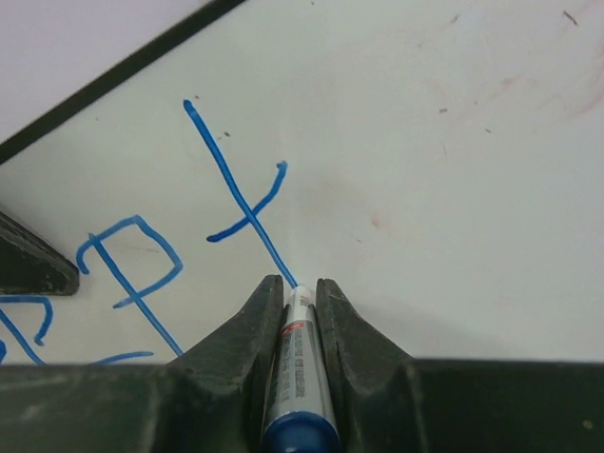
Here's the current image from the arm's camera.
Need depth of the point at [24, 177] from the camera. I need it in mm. 165
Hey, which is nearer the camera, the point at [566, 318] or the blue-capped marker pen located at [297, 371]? blue-capped marker pen located at [297, 371]
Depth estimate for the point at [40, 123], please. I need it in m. 0.157
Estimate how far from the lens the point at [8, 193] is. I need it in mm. 167
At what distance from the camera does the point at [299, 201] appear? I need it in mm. 169
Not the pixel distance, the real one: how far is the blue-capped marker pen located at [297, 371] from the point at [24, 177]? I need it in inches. 5.2
